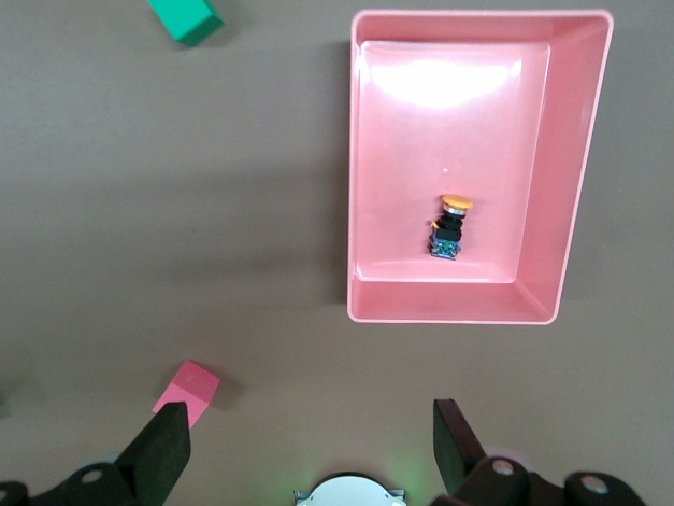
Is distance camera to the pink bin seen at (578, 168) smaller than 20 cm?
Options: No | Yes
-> No
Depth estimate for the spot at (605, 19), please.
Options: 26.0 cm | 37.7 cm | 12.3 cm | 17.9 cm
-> 37.7 cm
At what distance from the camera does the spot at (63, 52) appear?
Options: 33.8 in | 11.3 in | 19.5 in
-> 19.5 in
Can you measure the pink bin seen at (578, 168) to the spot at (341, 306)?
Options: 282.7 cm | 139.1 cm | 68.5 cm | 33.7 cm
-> 33.7 cm
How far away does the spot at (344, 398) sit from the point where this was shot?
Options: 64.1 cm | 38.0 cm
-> 64.1 cm
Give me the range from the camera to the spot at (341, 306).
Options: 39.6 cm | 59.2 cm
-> 59.2 cm
